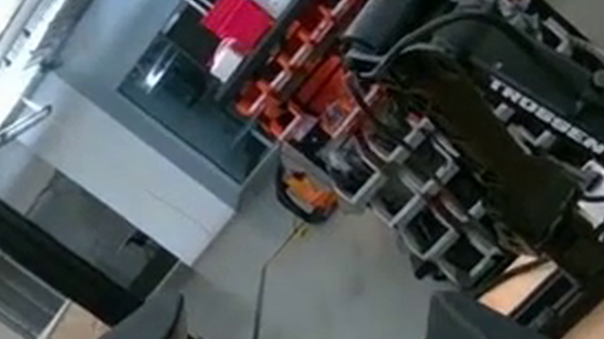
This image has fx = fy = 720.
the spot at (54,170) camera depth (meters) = 5.53
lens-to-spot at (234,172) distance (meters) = 5.69
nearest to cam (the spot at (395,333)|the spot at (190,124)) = spot at (395,333)
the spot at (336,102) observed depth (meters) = 2.45
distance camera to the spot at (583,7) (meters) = 3.55
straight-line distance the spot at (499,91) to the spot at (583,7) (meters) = 3.34
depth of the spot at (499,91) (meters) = 0.51
